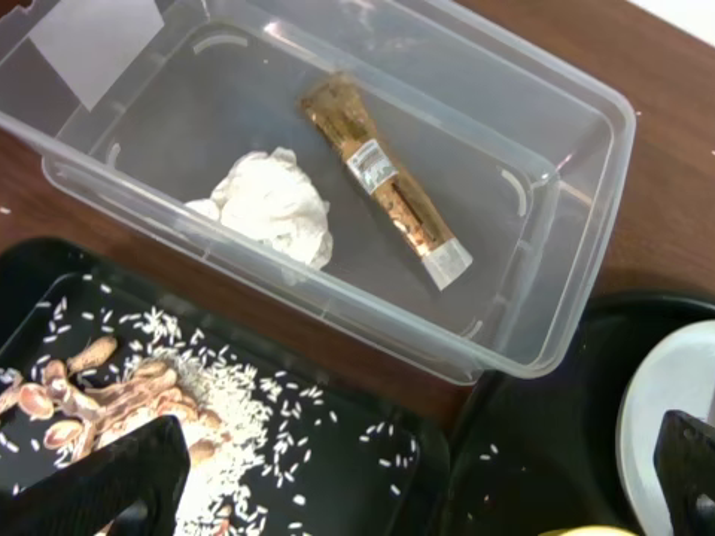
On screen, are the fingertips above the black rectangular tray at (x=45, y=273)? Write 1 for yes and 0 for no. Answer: 0.
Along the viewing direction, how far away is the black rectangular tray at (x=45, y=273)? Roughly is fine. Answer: Estimated at 284 millimeters.
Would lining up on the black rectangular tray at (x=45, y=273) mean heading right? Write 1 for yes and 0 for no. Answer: 0
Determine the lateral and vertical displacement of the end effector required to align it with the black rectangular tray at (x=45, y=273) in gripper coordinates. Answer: Go 225 millimeters left and 55 millimeters down.
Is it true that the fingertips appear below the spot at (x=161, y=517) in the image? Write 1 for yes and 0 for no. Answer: 0.
